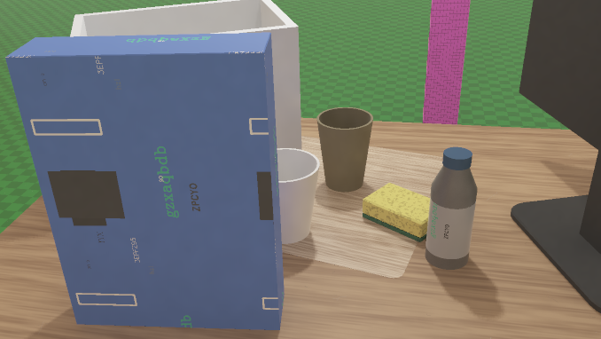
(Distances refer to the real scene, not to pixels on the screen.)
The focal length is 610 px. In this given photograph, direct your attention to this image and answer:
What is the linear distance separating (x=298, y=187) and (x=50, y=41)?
1.024 feet

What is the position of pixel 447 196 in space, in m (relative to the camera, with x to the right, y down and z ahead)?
(0.158, 0.029, 0.668)

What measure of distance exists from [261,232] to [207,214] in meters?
0.05

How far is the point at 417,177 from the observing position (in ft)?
2.96

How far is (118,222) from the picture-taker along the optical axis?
22.62 inches

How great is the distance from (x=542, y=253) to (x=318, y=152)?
0.38m

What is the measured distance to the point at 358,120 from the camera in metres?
0.88

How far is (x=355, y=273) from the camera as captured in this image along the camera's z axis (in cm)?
70.8

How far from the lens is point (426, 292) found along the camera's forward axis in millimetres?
676

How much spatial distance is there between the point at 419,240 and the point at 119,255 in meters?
0.36

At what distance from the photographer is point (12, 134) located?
8.737 feet

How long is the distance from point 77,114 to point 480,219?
0.52 meters

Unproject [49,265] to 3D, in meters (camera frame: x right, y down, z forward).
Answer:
(-0.306, 0.117, 0.734)

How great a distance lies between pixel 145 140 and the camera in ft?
1.75

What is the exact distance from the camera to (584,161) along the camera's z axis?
3.068ft

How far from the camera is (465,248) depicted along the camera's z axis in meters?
0.70

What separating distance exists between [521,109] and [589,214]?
2127mm

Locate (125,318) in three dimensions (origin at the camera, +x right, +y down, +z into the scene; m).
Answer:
(-0.183, 0.155, 0.631)
